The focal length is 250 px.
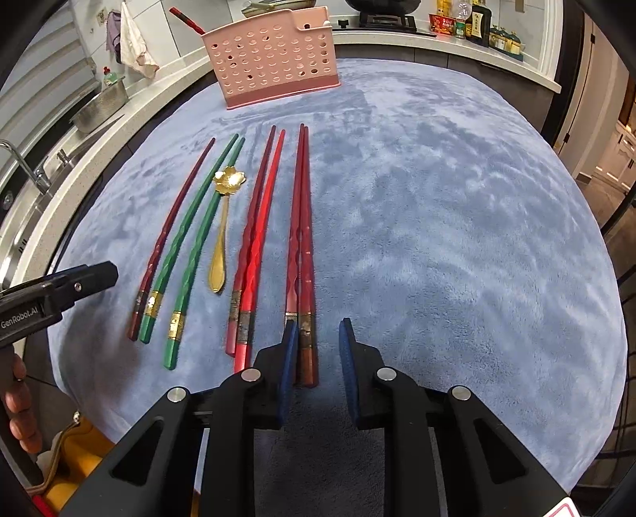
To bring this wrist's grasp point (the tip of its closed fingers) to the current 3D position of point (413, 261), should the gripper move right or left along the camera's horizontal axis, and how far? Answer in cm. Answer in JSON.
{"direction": "right", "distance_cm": 5.5}

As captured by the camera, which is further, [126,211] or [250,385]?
[126,211]

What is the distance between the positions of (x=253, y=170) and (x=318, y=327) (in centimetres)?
15.9

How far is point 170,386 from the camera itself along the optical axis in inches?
4.82

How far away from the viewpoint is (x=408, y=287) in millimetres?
133

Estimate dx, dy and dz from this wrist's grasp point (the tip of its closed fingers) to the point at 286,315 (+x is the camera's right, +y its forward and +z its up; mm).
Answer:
(-20, 7, 10)

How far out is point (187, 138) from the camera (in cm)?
28.6

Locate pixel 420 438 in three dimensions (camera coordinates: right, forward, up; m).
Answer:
(0.026, 0.047, -0.043)

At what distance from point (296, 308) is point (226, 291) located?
50mm

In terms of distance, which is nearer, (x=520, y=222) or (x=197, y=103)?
(x=520, y=222)

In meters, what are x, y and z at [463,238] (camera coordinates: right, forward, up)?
(0.094, 0.142, 0.019)

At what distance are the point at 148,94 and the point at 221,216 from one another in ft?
2.306

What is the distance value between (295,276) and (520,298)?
0.471ft

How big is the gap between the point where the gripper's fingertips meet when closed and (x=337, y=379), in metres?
0.026

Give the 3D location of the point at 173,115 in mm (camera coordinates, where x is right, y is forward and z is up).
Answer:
(-316, 387, 329)

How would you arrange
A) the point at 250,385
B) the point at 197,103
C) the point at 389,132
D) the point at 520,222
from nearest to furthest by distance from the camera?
the point at 250,385, the point at 520,222, the point at 389,132, the point at 197,103

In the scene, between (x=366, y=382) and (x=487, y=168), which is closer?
(x=366, y=382)

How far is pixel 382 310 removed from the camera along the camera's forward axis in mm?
129

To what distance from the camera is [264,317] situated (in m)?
0.139

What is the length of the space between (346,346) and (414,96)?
0.324 meters

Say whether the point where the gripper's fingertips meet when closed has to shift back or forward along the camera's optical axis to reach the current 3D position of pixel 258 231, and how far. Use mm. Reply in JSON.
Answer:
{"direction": "forward", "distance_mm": 37}

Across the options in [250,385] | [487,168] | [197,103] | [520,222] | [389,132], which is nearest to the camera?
[250,385]

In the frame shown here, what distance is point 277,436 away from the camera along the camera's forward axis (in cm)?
10.3

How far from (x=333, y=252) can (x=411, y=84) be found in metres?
0.325

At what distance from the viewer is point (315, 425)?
4.10 inches

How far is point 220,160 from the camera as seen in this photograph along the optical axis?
0.226m

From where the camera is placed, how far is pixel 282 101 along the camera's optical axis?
293 mm
